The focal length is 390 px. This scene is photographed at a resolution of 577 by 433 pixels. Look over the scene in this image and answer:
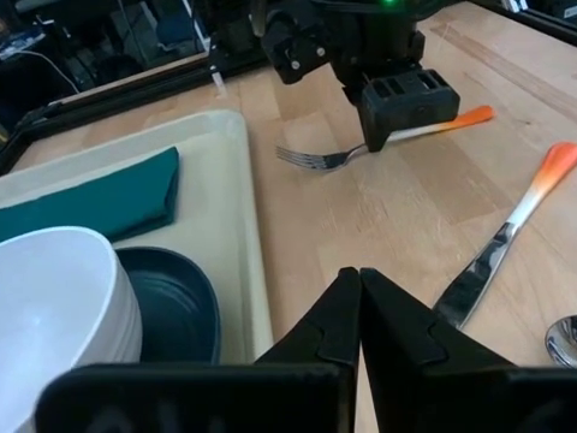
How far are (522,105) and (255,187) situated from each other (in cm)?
26.6

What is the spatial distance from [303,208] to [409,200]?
0.287ft

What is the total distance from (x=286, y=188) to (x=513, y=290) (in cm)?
20.5

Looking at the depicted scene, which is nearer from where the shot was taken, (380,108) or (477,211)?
(380,108)

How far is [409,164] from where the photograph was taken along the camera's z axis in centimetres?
33.2

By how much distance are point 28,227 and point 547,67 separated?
21.99 inches

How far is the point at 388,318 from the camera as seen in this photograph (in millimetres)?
74

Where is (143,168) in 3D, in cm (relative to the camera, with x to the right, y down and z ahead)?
(-15.3, -5.0, 43.1)

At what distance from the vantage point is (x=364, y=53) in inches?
10.54

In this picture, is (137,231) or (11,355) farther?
(137,231)

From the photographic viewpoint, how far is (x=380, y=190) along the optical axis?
317 mm

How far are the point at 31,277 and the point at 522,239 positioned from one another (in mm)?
311

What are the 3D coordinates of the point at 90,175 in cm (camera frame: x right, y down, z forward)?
(-22.7, -4.8, 47.2)

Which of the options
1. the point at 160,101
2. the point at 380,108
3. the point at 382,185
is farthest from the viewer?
the point at 160,101

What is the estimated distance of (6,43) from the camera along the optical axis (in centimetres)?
152.0

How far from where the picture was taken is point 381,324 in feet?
0.256

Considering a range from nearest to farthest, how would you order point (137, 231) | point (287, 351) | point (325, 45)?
1. point (287, 351)
2. point (325, 45)
3. point (137, 231)

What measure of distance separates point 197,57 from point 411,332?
713mm

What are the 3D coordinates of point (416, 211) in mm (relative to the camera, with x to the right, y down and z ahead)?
(98, -4, 288)

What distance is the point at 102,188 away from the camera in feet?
1.401

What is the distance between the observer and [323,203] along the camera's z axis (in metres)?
0.326

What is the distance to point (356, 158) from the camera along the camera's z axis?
361 mm

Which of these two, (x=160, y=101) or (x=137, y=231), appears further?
(x=160, y=101)
